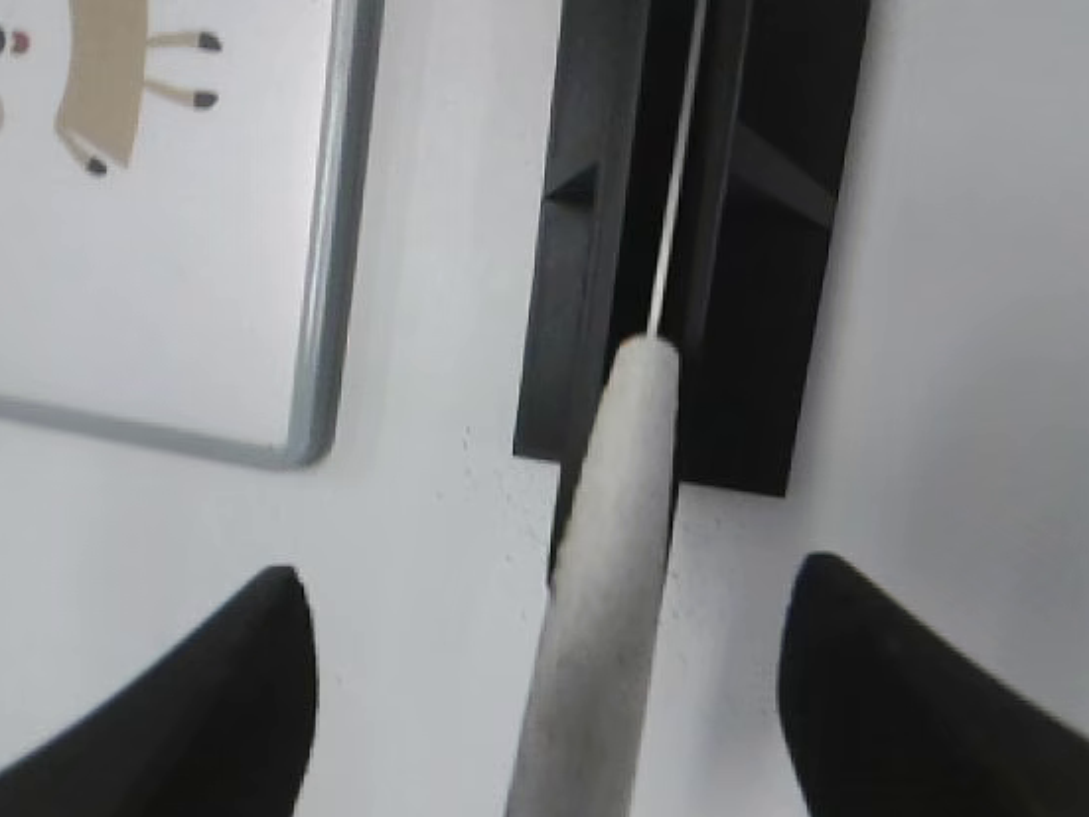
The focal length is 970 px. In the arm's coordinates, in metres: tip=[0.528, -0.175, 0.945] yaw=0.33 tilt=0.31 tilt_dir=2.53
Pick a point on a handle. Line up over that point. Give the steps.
Handle: pixel (606, 632)
Spot straight below the gripper: (566, 606)
Gap right in the image: about 0.006 m
Gap up in the image: about -0.003 m
Image right, in the arm's axes = (cos(yaw), sin(yaw)) = (cos(0.33), sin(0.33)) = (0.946, 0.324)
Image up, in the arm's axes = (-sin(yaw), cos(yaw)) = (-0.324, 0.946)
Move = gap right * image right + gap up * image up = 0.006 * (0.946, 0.324) + (-0.003) * (-0.324, 0.946) = (0.007, -0.001) m
Goal = tip + move = (0.528, -0.175) + (0.007, -0.001) = (0.535, -0.176) m
Length of the move = sqrt(0.007^2 + (-0.001)^2) = 0.007 m
Already lined up (within 0.02 m)? 0.007 < 0.02, so yes
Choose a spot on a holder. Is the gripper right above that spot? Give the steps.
Holder: pixel (764, 237)
Spot straight below the gripper: (566, 606)
Gap right in the image: about 0.031 m
Gap up in the image: about 0.054 m
Image right, in the arm's axes = (cos(yaw), sin(yaw)) = (cos(0.33), sin(0.33)) = (0.946, 0.324)
Image up, in the arm's axes = (-sin(yaw), cos(yaw)) = (-0.324, 0.946)
Move = gap right * image right + gap up * image up = 0.031 * (0.946, 0.324) + 0.054 * (-0.324, 0.946) = (0.012, 0.061) m
Goal = tip + move = (0.528, -0.175) + (0.012, 0.061) = (0.540, -0.114) m
Length of the move = sqrt(0.012^2 + 0.061^2) = 0.062 m
Lined up (within 0.02 m)? 0.062 >= 0.02, so no
